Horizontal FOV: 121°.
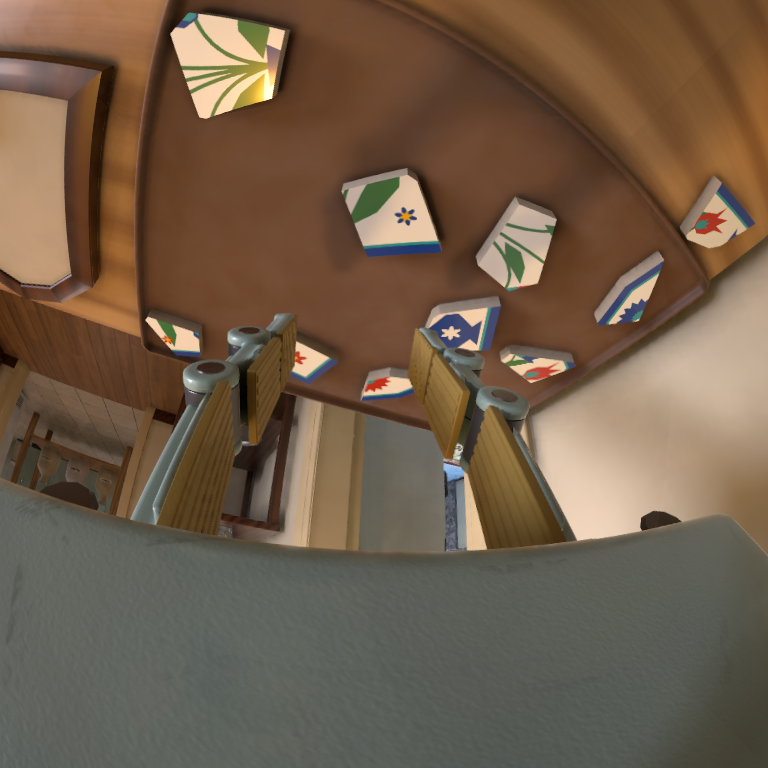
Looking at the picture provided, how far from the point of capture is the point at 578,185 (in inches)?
7.22

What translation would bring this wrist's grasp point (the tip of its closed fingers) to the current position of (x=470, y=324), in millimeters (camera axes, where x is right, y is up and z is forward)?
(86, 34, 87)

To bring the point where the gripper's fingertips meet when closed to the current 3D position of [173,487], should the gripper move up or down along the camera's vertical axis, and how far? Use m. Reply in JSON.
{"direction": "down", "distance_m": 0.035}

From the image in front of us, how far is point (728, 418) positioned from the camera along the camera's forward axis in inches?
8.32

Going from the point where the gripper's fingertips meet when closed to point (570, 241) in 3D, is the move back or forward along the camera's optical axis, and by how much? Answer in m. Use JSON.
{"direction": "forward", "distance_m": 0.022}

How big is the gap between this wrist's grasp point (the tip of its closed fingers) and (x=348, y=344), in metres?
0.14

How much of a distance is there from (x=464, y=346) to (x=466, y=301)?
4.7 cm

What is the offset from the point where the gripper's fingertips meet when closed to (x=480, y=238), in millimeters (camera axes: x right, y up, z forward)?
(82, 85, 29)

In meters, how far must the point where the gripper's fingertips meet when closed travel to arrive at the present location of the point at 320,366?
0.15

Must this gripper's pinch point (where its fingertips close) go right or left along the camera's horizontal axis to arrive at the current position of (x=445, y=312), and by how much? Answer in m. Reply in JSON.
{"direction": "right", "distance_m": 0.064}

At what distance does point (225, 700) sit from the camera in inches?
0.63

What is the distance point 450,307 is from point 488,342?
0.05 meters

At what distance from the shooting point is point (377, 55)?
130mm

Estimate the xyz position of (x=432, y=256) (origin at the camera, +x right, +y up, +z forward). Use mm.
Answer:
(34, 90, 245)

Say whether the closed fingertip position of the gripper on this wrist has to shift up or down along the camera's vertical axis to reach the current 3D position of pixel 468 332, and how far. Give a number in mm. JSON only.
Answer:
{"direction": "up", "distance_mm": 29}

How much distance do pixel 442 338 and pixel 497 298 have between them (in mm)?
58

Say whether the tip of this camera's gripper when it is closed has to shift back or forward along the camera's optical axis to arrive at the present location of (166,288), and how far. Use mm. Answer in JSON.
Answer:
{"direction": "forward", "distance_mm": 70}

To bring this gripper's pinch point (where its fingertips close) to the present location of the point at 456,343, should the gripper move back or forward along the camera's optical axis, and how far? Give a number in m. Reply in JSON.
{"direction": "forward", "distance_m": 0.109}

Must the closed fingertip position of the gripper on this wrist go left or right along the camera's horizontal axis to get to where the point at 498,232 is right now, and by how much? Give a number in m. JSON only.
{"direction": "right", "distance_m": 0.090}

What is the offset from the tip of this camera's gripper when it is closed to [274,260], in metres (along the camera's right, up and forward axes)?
(-0.064, 0.077, 0.051)
